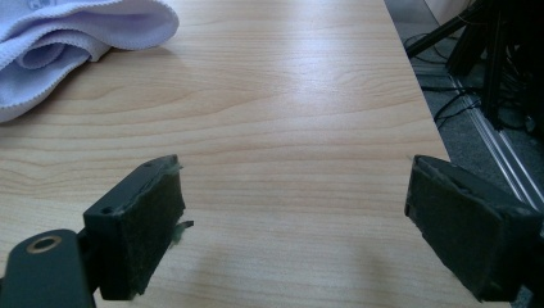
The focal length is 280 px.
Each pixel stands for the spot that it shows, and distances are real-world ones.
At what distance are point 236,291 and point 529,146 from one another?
1.405 metres

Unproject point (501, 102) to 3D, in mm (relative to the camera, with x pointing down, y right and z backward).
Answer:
(-223, 991, -1195)

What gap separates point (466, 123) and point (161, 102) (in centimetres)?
133.5

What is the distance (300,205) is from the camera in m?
0.128

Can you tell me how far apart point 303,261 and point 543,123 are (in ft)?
4.462

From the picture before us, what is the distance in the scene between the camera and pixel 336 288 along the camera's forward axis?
0.347 ft

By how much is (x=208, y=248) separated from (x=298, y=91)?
4.35 inches

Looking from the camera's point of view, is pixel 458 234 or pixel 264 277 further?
pixel 264 277

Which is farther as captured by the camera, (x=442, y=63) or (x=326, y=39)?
(x=442, y=63)

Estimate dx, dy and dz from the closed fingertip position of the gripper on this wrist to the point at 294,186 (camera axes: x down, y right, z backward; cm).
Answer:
(0.9, 0.2, -2.2)

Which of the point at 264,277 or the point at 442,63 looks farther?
the point at 442,63

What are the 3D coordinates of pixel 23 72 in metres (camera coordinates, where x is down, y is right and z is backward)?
(-0.056, -0.172, -0.192)

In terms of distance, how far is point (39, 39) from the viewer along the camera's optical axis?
183mm

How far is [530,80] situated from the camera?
1046 millimetres

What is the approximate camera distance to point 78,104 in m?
0.174

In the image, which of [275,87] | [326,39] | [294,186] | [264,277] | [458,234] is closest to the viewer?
[458,234]

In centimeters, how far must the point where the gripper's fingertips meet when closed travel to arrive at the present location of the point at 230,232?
3.9

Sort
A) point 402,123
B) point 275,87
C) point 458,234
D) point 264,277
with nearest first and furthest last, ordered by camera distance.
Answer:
1. point 458,234
2. point 264,277
3. point 402,123
4. point 275,87

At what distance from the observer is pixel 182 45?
21.7cm

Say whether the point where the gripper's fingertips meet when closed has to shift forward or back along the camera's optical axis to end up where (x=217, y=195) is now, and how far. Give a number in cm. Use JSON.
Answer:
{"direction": "forward", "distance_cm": 2.0}

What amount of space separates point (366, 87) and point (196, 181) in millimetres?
122

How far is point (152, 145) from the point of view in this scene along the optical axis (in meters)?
0.152

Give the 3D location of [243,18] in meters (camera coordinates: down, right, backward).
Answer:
(-0.119, -0.025, -0.244)

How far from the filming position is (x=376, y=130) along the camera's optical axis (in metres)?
0.157

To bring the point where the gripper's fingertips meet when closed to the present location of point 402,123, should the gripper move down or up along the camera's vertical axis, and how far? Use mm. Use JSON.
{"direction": "up", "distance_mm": 24}

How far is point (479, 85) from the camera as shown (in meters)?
1.262

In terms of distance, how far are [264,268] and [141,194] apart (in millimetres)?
62
